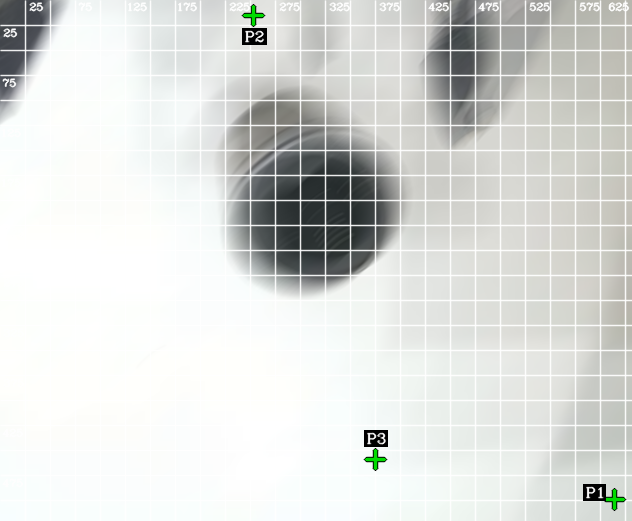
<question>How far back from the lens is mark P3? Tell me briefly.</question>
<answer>Estimated at 0.305 m.</answer>
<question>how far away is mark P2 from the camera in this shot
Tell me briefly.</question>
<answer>Depth: 0.172 m.</answer>
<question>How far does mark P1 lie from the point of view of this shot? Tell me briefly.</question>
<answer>I'd say 0.371 m.</answer>
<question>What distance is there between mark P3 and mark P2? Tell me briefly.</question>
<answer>0.261 m or so.</answer>
